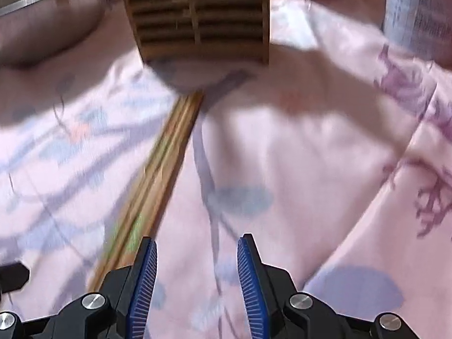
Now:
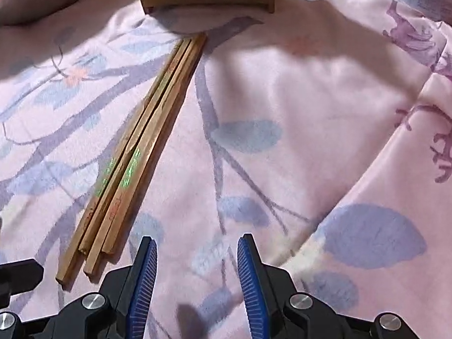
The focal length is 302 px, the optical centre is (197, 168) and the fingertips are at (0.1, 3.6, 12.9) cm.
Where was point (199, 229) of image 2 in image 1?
[198, 291]
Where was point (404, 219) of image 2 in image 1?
[385, 276]
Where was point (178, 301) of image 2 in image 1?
out of view
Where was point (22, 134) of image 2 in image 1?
[29, 189]
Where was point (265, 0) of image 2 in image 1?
[259, 53]
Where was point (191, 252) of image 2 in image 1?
[191, 312]
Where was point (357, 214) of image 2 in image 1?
[340, 275]
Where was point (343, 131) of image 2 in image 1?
[330, 193]
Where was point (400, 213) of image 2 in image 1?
[381, 271]
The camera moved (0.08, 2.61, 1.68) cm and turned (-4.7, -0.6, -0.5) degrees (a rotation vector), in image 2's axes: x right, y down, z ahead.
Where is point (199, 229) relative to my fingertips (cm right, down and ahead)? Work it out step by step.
In image 1: (198, 291)
Lens distortion: too large to triangulate
Depth by eye ≈ 15.4 cm
Right of the camera = (x - centre x) × depth / focal length = (199 - 197) × 15.4 / 302 = 0.1 cm
Down from the camera = (y - centre y) × depth / focal length = (229 - 168) × 15.4 / 302 = 3.1 cm
From the fingertips = (right, down, depth) - fingertips = (0.1, 3.1, 15.4) - (0.1, 3.6, 12.9) = (0.0, -0.5, 2.5) cm
Between the fingers? no
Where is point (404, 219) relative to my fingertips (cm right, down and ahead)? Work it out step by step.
In image 1: (385, 276)
Lens distortion: too large to triangulate
Depth by eye ≈ 13.6 cm
Right of the camera ≈ 11.4 cm
Down from the camera ≈ 2.8 cm
From the fingertips = (right, down, depth) - fingertips = (11.4, 2.8, 13.6) - (0.1, 3.6, 12.9) = (11.3, -0.8, 0.7) cm
Between the fingers? no
